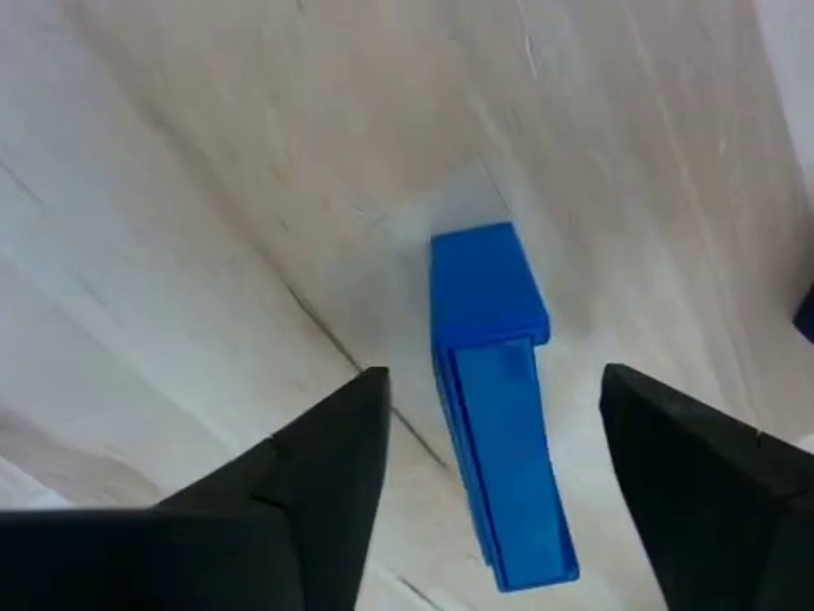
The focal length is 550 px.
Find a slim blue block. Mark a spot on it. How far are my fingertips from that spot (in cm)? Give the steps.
Where the fingertips would meet: at (508, 393), depth ≈ 10.9 cm
Slim blue block: at (496, 408), depth ≈ 8.3 cm
Forward = object depth - fingertip depth = 8.3 - 10.9 = -2.6 cm
Right of the fingertips ≈ -0.4 cm
Down from the fingertips ≈ -0.2 cm
Distance = √(forward² + right² + down²) = √((-2.6)² + (-0.4)² + (-0.2)²) = 2.6 cm
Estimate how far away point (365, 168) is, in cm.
10.5
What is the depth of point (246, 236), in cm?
11.2
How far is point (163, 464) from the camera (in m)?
0.14
